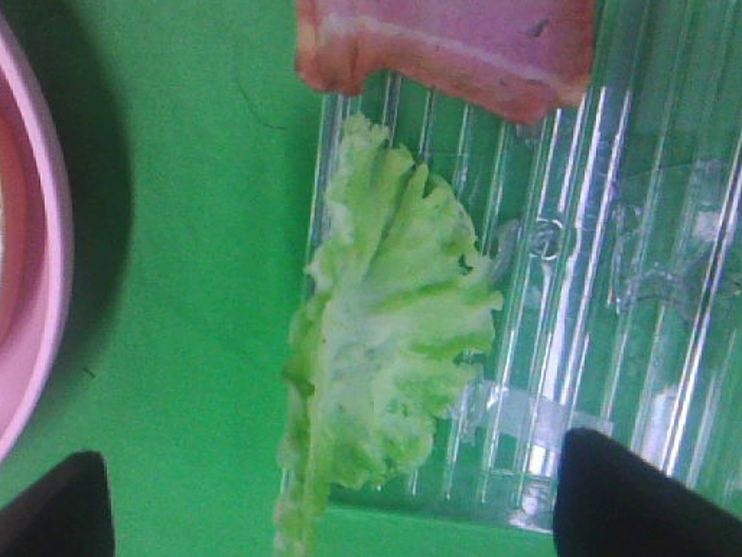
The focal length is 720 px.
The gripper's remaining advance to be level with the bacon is 9.8 cm.
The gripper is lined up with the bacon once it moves 5.1 cm to the right and 6.7 cm up.
